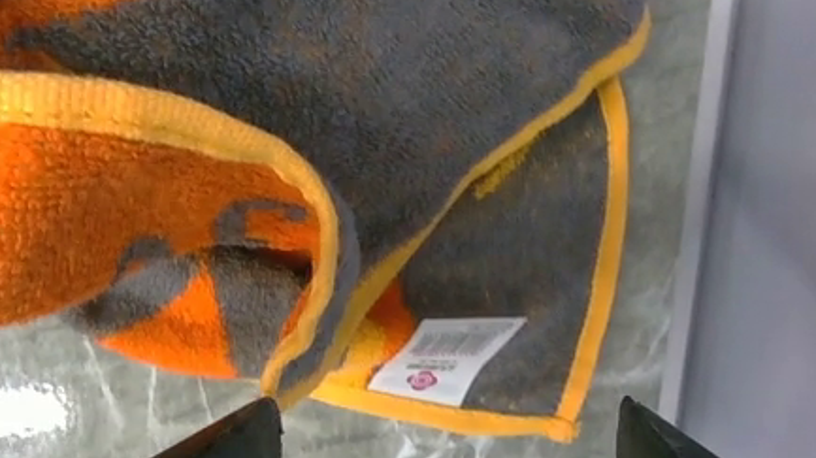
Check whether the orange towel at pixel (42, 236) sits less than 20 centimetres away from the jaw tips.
Yes

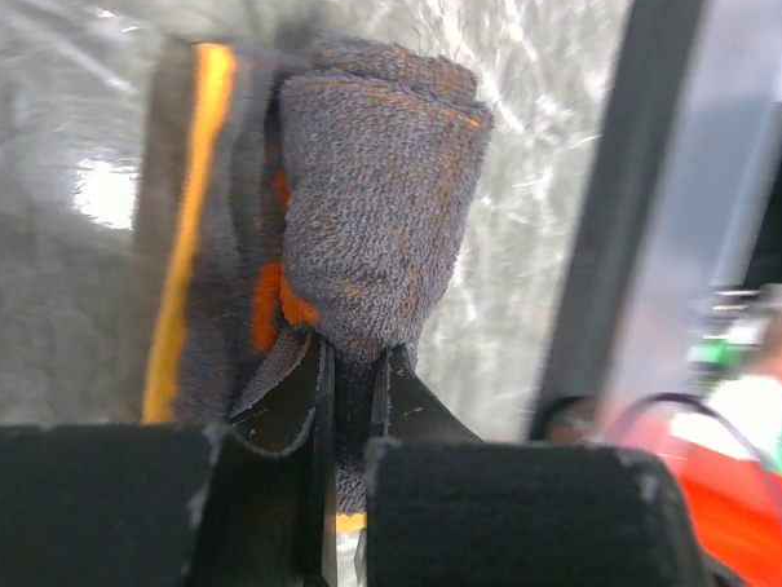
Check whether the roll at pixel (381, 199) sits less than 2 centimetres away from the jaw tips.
No

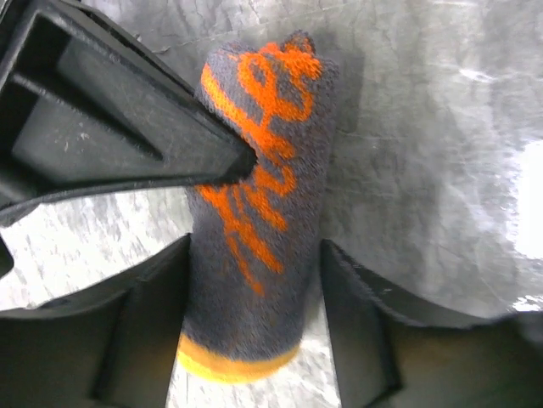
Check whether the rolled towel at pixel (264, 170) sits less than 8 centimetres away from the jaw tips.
Yes

